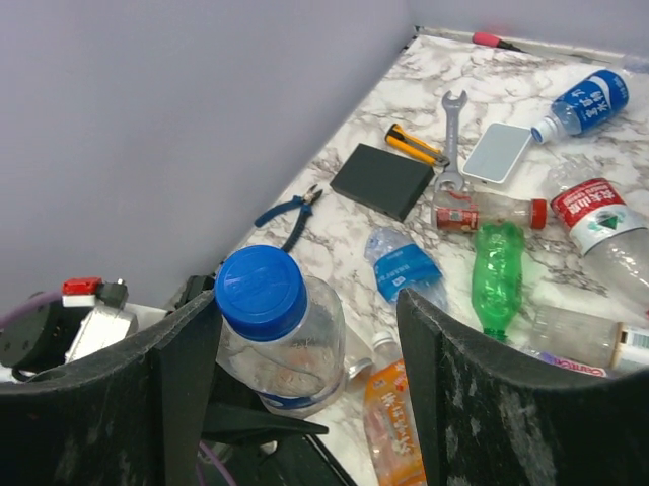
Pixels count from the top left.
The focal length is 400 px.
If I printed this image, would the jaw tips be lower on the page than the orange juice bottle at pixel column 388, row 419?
No.
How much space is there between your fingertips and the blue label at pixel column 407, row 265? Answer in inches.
Looks like 17.1 inches.
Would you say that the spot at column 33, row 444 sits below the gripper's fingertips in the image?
Yes.
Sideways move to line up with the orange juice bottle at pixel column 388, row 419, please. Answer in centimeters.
8.0 centimeters to the right, roughly.
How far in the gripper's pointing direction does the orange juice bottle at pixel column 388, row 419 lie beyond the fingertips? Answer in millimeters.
That'd be 66 millimeters.
